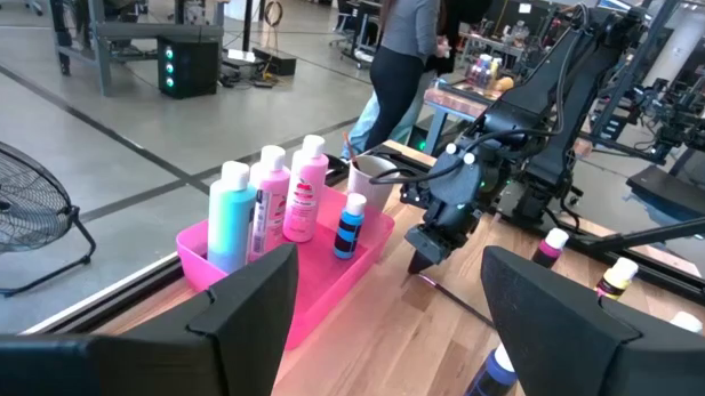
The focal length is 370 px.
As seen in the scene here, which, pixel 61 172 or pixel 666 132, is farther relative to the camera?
pixel 61 172

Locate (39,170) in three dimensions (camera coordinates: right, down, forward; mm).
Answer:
(-997, -87, 1181)

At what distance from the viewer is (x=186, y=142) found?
105.01 inches

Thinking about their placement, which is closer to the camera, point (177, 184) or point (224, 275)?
point (224, 275)

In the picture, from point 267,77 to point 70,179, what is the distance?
2.836m

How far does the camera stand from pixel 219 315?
0.065 m

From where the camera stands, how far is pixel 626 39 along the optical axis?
19.79 inches

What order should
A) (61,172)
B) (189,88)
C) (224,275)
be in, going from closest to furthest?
(224,275)
(61,172)
(189,88)

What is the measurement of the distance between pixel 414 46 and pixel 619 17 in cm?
126.4

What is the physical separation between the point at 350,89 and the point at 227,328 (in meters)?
4.942

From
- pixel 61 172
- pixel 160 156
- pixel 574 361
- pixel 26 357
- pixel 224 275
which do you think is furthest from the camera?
pixel 160 156

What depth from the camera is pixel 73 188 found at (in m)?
1.938

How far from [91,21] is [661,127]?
3633 mm

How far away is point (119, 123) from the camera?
2.686 m

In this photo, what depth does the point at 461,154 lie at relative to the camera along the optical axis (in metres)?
0.424

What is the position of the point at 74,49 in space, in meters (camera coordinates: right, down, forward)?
(-2.335, -1.249, 3.131)

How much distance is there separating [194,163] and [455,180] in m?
2.322

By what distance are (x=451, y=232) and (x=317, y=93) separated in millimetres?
4064

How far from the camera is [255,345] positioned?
0.243 feet

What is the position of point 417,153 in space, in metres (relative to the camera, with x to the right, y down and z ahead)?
(0.172, -0.117, 0.975)

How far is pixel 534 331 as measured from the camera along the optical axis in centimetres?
7.9

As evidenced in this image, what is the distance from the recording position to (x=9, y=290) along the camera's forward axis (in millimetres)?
1317
